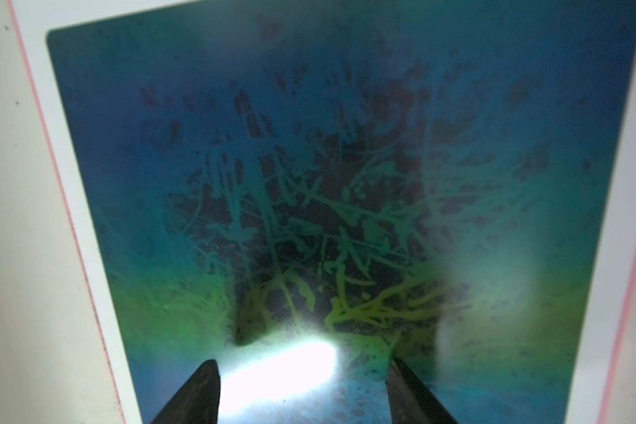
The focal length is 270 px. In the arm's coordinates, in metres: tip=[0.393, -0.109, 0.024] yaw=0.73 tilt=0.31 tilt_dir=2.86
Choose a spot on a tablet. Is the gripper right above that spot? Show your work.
Tablet: at (357, 182)
Spot straight below the gripper: (309, 365)
Gap right in the image ~ 0.015 m
Gap up in the image ~ 0.065 m
Image right, in the arm's axes = (cos(yaw), sin(yaw)) = (cos(0.73), sin(0.73)) = (0.745, 0.667)
Image up, in the arm's axes = (-sin(yaw), cos(yaw)) = (-0.667, 0.745)
Move = gap right * image right + gap up * image up = 0.015 * (0.745, 0.667) + 0.065 * (-0.667, 0.745) = (-0.032, 0.058) m
New position = tip + move = (0.393, -0.109) + (-0.032, 0.058) = (0.361, -0.051) m
Length of the move = sqrt((-0.032)**2 + 0.058**2) = 0.066 m
Lined up (within 0.02 m)? 0.066 >= 0.02, so no
